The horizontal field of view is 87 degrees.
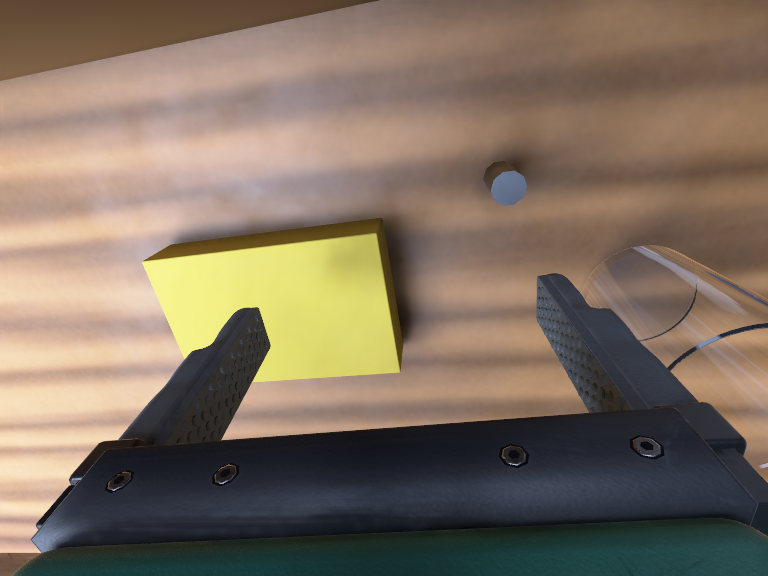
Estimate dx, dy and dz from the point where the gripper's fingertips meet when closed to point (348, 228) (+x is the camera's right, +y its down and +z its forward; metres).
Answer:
(-0.024, -0.041, 0.049)

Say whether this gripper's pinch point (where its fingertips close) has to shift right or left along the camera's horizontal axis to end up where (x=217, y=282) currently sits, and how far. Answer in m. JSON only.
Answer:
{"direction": "left", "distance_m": 0.095}

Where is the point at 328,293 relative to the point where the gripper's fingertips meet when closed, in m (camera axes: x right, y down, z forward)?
(-0.034, -0.007, 0.051)

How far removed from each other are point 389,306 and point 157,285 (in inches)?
5.08

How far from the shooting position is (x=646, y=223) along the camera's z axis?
211 mm

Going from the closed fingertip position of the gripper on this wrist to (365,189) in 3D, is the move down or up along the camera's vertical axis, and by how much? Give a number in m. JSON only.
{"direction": "up", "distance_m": 0.063}

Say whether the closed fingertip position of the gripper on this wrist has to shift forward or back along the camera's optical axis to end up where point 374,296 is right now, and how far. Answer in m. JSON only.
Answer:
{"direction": "forward", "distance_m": 0.049}

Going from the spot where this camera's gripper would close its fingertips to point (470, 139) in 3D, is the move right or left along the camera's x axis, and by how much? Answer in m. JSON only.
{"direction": "right", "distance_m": 0.038}

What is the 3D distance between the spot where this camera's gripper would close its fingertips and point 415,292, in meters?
0.08

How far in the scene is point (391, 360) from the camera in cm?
23.0

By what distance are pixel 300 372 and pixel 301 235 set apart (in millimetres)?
82

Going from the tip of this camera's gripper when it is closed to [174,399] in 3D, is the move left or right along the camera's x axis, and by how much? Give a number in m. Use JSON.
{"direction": "left", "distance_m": 0.065}

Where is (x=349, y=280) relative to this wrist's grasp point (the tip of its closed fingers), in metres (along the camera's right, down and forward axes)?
(-0.023, -0.014, 0.047)

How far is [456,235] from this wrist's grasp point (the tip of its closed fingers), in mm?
79

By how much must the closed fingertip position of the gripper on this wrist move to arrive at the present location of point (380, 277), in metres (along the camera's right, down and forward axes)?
(-0.007, -0.016, 0.044)

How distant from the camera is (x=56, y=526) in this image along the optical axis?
6.8 centimetres

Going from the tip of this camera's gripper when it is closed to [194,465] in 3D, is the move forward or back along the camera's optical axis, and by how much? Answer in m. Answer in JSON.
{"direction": "back", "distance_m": 0.089}

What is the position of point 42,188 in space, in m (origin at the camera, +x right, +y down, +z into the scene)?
(-0.199, -0.058, 0.236)

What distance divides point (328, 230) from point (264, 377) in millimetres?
100

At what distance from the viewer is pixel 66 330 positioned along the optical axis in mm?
281
